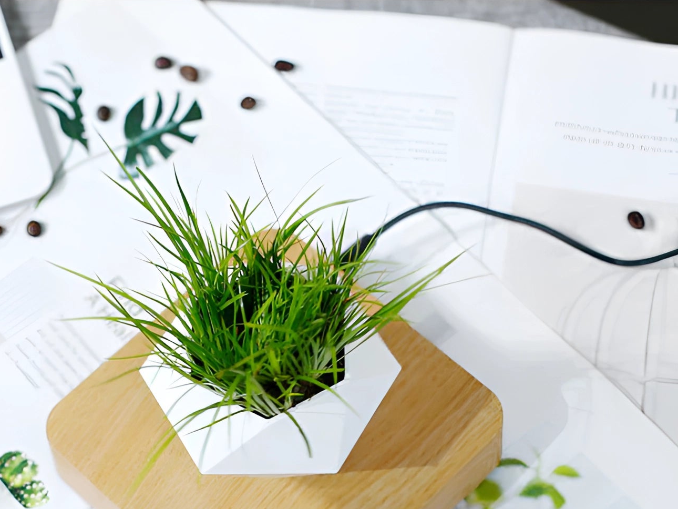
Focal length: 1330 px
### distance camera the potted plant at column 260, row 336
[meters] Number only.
0.436

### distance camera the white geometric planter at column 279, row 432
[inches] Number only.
18.1

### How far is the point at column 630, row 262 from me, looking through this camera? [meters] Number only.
0.573

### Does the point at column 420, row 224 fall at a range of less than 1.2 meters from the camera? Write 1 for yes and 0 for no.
1

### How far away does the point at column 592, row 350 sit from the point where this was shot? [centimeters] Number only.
56.7

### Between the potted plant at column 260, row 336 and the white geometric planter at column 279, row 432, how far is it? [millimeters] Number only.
41

